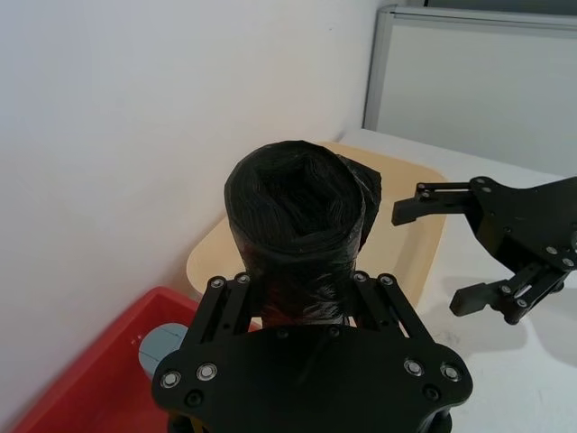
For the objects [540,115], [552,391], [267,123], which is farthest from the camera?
[540,115]

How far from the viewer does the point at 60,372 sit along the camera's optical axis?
309 millimetres

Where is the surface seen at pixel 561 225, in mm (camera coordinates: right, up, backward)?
(169, -5, -216)

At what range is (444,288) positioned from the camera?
1.605ft

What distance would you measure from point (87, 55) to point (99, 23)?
0.025 m

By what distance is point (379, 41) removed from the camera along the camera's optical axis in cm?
83.5

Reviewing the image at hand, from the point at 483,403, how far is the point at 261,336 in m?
0.354

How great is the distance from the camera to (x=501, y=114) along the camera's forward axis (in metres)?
0.807

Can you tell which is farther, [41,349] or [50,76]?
[41,349]

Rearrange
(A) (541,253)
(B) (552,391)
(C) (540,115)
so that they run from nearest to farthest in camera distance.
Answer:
(A) (541,253)
(B) (552,391)
(C) (540,115)

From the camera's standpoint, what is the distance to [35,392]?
291 mm

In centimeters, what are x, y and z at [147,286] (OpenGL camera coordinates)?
(-15.4, -7.6, -38.9)

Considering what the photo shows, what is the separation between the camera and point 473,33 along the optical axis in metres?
0.750

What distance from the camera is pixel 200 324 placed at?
0.140 metres

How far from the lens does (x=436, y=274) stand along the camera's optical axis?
1.677 ft

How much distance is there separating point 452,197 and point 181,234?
300 mm

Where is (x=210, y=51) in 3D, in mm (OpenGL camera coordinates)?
(-81, 175, -372)

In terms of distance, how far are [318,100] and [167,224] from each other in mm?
397

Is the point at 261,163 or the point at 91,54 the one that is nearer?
the point at 261,163

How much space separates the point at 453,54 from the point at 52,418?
3.022 feet

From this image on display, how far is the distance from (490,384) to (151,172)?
42.2cm

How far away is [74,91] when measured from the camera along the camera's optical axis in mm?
256

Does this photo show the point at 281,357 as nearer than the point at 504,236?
Yes
